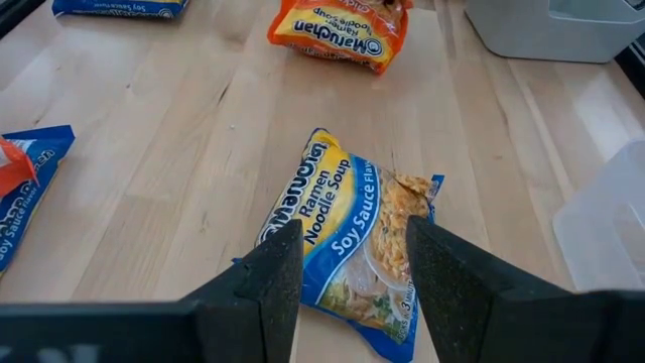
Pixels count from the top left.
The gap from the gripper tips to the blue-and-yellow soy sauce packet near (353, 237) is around 10.2 cm.
